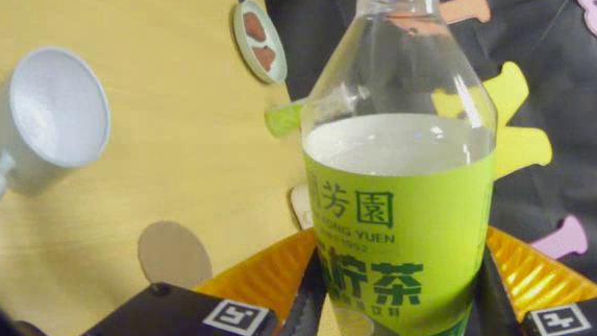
round brown coaster in view: yes
pixel of the juice bottle: x=397, y=159
